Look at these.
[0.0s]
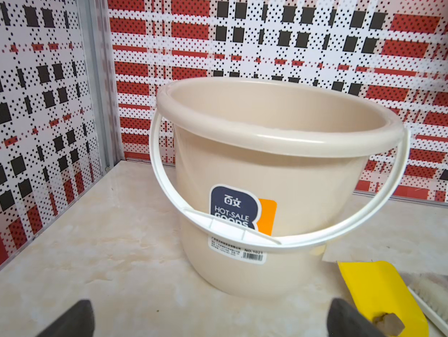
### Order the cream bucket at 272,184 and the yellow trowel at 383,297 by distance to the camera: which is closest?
The cream bucket is closer to the camera.

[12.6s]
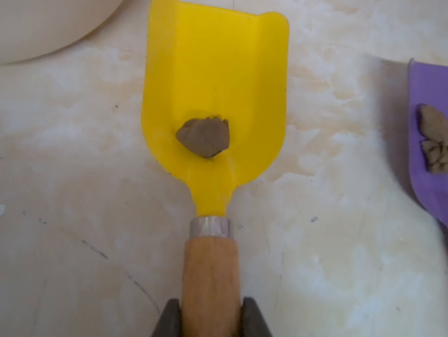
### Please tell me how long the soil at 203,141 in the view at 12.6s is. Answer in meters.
Roughly 0.025 meters.

